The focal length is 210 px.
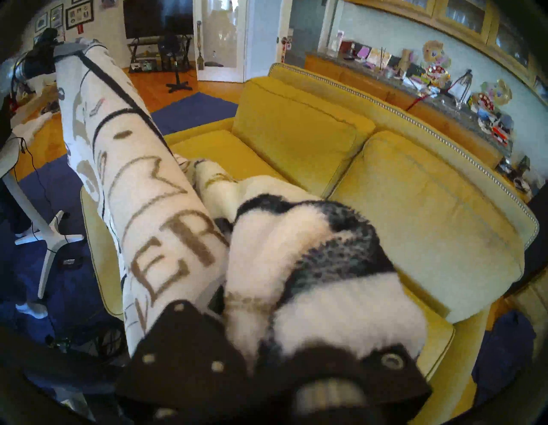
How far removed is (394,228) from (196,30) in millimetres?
3904

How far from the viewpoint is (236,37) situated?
2913 millimetres

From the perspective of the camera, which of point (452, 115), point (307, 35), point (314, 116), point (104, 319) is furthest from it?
point (307, 35)

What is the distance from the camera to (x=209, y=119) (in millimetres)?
2415

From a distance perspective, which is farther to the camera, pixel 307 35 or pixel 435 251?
pixel 307 35

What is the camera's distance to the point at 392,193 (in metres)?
0.61

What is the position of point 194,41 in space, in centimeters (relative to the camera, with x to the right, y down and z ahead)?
(-123.5, -273.0, 297.1)

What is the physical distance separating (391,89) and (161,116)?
8.072ft

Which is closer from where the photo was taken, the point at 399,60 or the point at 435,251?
the point at 435,251

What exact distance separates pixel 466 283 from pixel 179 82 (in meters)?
4.02

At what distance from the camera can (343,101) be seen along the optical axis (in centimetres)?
82.7

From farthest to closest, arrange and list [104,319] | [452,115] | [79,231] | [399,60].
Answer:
[399,60] → [79,231] → [452,115] → [104,319]

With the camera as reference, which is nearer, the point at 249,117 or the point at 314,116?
the point at 314,116

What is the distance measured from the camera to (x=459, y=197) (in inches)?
20.39

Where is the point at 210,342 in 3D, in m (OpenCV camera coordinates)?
(-0.019, 0.042, 0.062)

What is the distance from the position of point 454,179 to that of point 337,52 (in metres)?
1.80

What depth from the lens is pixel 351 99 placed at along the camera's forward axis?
81.4 centimetres

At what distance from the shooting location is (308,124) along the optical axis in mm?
755

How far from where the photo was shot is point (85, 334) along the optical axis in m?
0.82

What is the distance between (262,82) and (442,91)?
5.048 feet

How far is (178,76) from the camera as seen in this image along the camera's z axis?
3161 millimetres

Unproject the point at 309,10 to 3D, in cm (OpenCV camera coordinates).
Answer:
(38.9, -199.1, 174.4)

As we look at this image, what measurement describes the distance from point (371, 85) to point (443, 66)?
770mm
